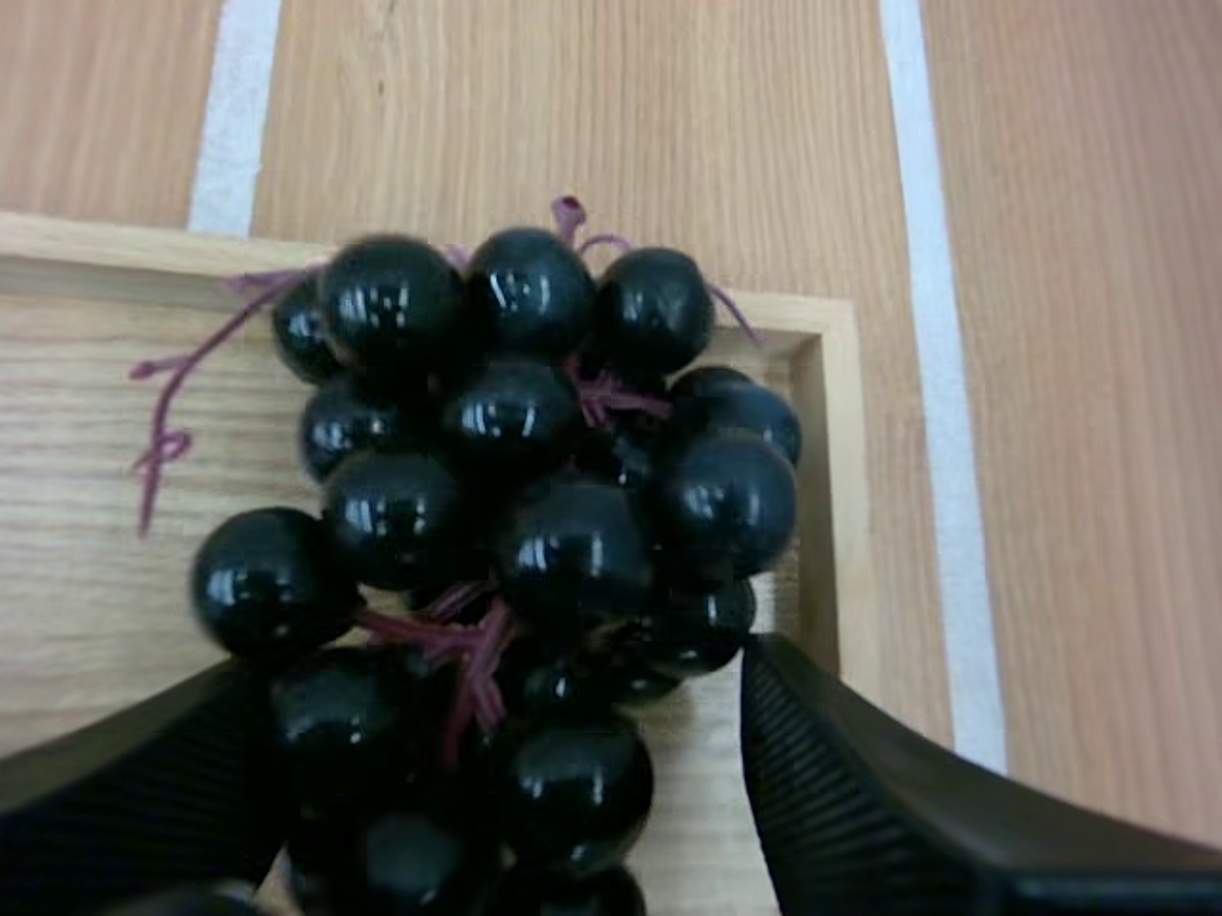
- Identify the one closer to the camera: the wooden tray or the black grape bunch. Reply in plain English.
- Pretty sure it's the black grape bunch.
